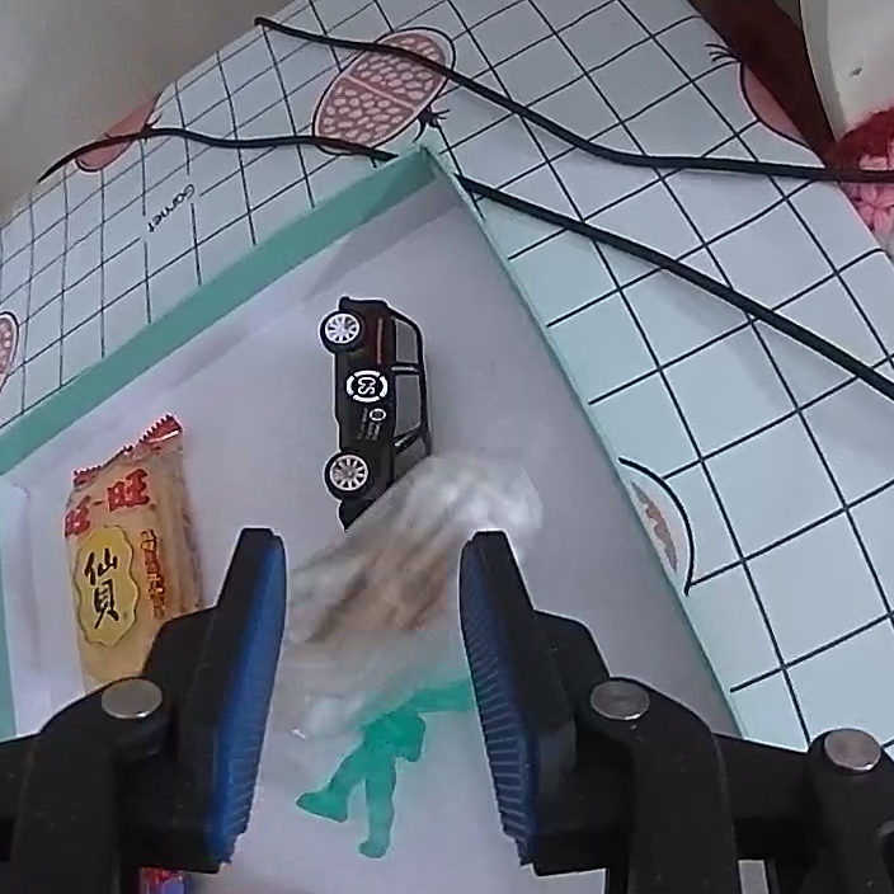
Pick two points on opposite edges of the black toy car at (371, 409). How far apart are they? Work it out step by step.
Actual span ≈ 2.5 cm
Edges: (335, 411), (427, 408)
Span in pixels = √((427 - 335)² + (411 - 408)²) = 92 px
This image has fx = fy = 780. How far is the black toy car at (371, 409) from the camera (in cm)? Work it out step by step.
Distance from the camera = focal length × actual span / span in pixels = 780 × 2.5 / 92 = 21.2 cm
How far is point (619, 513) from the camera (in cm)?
19.2
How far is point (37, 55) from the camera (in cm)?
45.6
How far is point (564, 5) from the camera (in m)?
0.285
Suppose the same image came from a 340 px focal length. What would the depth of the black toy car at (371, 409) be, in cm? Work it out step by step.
Distance from the camera = focal length × actual span / span in pixels = 340 × 2.5 / 92 = 9.2 cm
